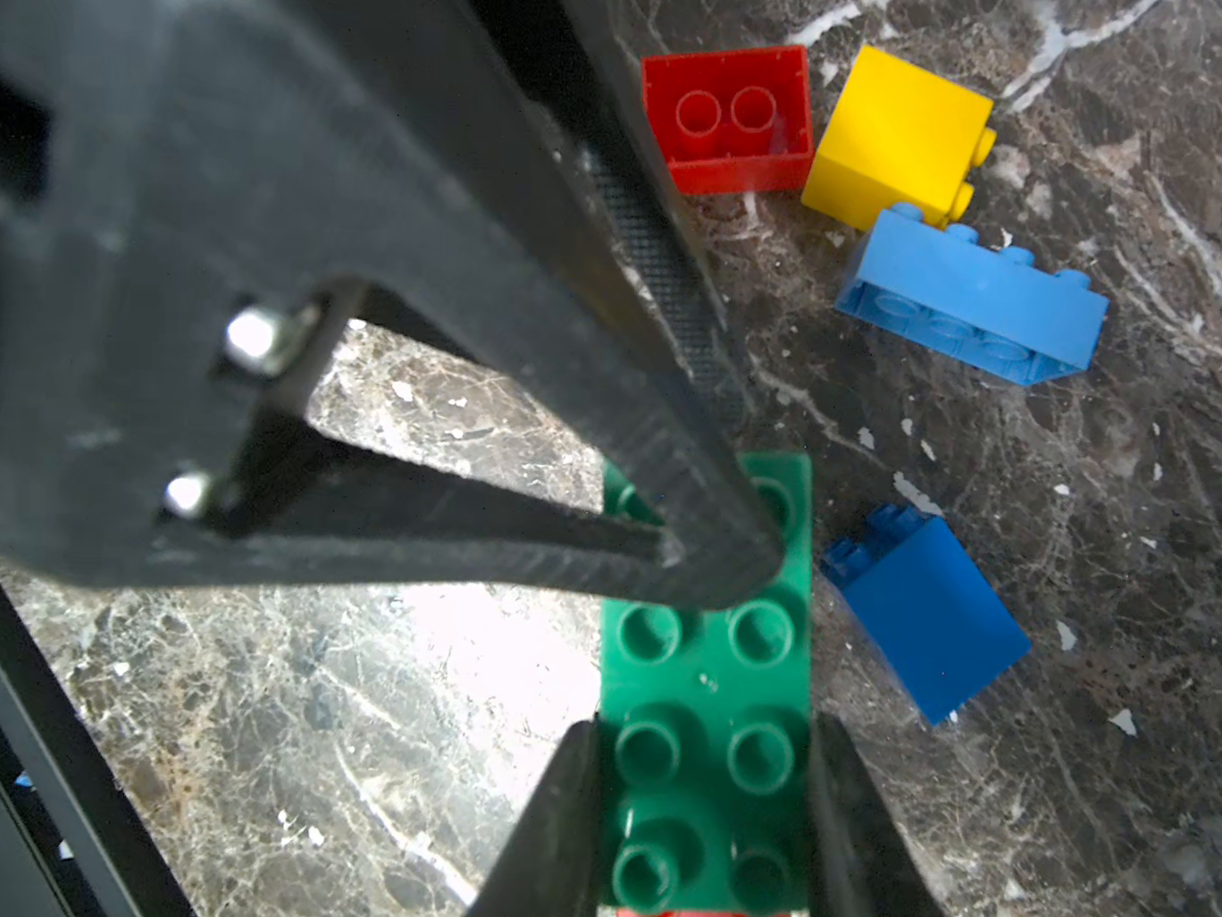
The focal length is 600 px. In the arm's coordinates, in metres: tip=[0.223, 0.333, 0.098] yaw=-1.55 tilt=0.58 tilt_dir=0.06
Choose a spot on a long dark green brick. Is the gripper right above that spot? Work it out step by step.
Long dark green brick: at (708, 692)
Going straight down, the gripper lands at: (697, 749)
Error right in the picture ≈ 0.002 m
Error up in the picture ≈ 0.011 m
Picture right, in the arm's axes = (cos(yaw), sin(yaw)) = (cos(-1.55), sin(-1.55)) = (0.021, -1.000)
Picture up, in the arm's axes = (-sin(yaw), cos(yaw)) = (1.000, 0.021)
Move = error right × picture right + error up × picture up = 0.002 × (0.021, -1.000) + 0.011 × (1.000, 0.021) = (0.011, -0.002) m
Target = tip + move = (0.223, 0.333) + (0.011, -0.002) = (0.234, 0.331) m
Length of the move = √(0.011² + (-0.002)²) = 0.011 m
Lined up (within 0.02 m)? 0.011 < 0.02, so yes
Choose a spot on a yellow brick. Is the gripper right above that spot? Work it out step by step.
Yellow brick: at (894, 134)
Going straight down, the gripper lands at: (697, 749)
Error right in the picture ≈ 0.052 m
Error up in the picture ≈ 0.127 m
Picture right, in the arm's axes = (cos(yaw), sin(yaw)) = (cos(-1.55), sin(-1.55)) = (0.021, -1.000)
Picture up, in the arm's axes = (-sin(yaw), cos(yaw)) = (1.000, 0.021)
Move = error right × picture right + error up × picture up = 0.052 × (0.021, -1.000) + 0.127 × (1.000, 0.021) = (0.128, -0.049) m
Target = tip + move = (0.223, 0.333) + (0.128, -0.049) = (0.351, 0.284) m
Length of the move = √(0.128² + (-0.049)²) = 0.137 m
Lined up (within 0.02 m)? 0.137 ≥ 0.02, so no
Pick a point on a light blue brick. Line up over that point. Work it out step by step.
Light blue brick: at (973, 303)
Going straight down, the gripper lands at: (697, 749)
Error right in the picture ≈ 0.071 m
Error up in the picture ≈ 0.084 m
Picture right, in the arm's axes = (cos(yaw), sin(yaw)) = (cos(-1.55), sin(-1.55)) = (0.021, -1.000)
Picture up, in the arm's axes = (-sin(yaw), cos(yaw)) = (1.000, 0.021)
Move = error right × picture right + error up × picture up = 0.071 × (0.021, -1.000) + 0.084 × (1.000, 0.021) = (0.085, -0.069) m
Target = tip + move = (0.223, 0.333) + (0.085, -0.069) = (0.308, 0.264) m
Length of the move = √(0.085² + (-0.069)²) = 0.109 m
Lined up to begin with (within 0.02 m)? 0.109 ≥ 0.02, so no
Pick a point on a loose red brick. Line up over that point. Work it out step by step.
Loose red brick: at (732, 120)
Going straight down, the gripper lands at: (697, 749)
Error right in the picture ≈ 0.008 m
Error up in the picture ≈ 0.137 m
Picture right, in the arm's axes = (cos(yaw), sin(yaw)) = (cos(-1.55), sin(-1.55)) = (0.021, -1.000)
Picture up, in the arm's axes = (-sin(yaw), cos(yaw)) = (1.000, 0.021)
Move = error right × picture right + error up × picture up = 0.008 × (0.021, -1.000) + 0.137 × (1.000, 0.021) = (0.137, -0.005) m
Target = tip + move = (0.223, 0.333) + (0.137, -0.005) = (0.360, 0.328) m
Length of the move = √(0.137² + (-0.005)²) = 0.137 m
Lined up to begin with (within 0.02 m)? 0.137 ≥ 0.02, so no
